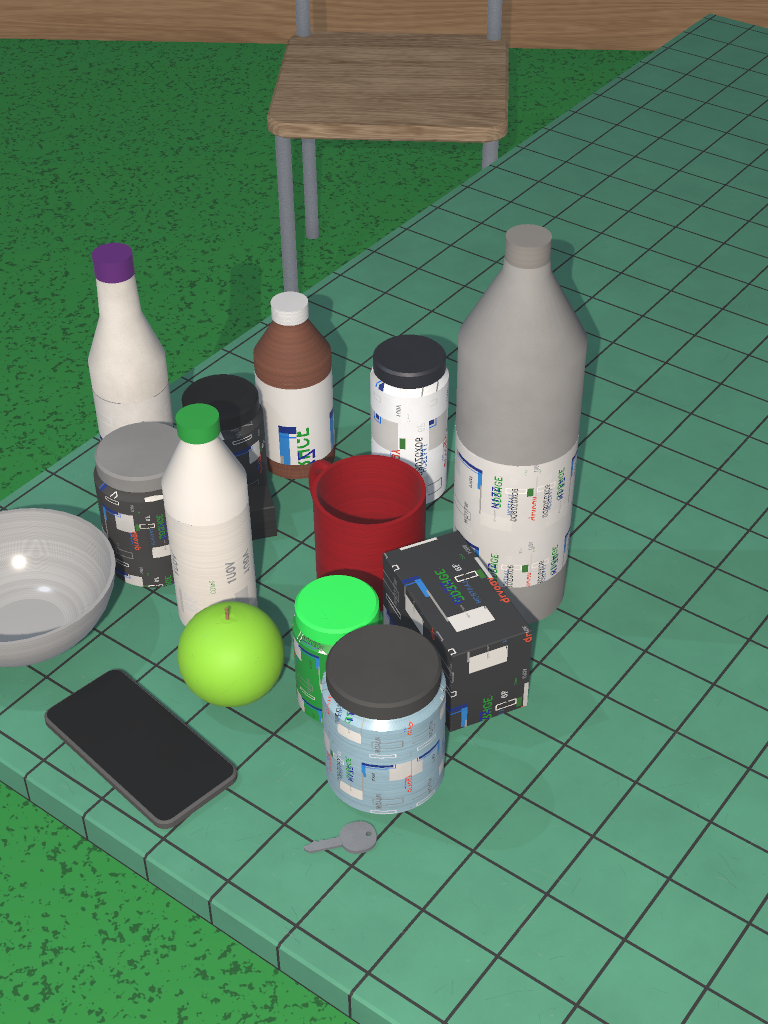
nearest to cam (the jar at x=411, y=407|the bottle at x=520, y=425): The bottle.
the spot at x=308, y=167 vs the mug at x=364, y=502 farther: The spot at x=308, y=167.
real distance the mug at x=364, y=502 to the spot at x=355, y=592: 17.2 centimetres.
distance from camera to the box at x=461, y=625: 105.3 centimetres.
